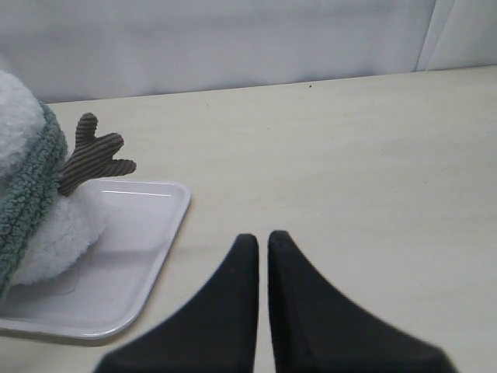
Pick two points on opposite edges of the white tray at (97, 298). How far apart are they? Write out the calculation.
True span ≈ 20.0 cm
Opposite edges: (47, 334), (173, 183)
Span in the image = sqrt((173 - 47)^2 + (334 - 183)^2) = 197 px
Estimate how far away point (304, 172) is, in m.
0.465
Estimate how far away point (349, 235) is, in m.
0.375
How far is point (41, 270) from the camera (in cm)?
31.5
